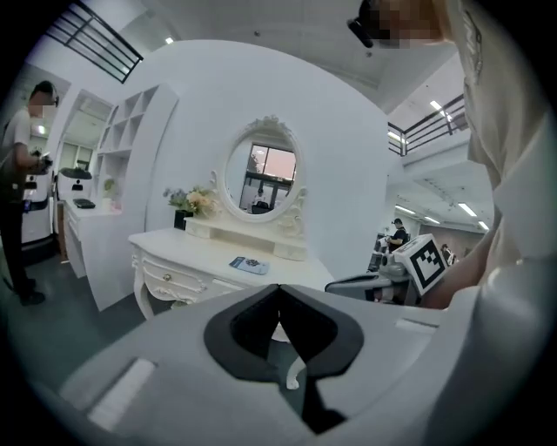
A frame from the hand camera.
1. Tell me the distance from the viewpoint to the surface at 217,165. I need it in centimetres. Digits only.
83.2
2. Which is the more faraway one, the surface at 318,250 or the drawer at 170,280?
surface at 318,250
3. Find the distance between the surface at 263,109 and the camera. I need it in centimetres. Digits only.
78.6
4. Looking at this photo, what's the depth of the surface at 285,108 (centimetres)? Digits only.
77.6
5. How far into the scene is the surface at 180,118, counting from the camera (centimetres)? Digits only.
83.0
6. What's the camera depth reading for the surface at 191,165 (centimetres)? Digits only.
84.4
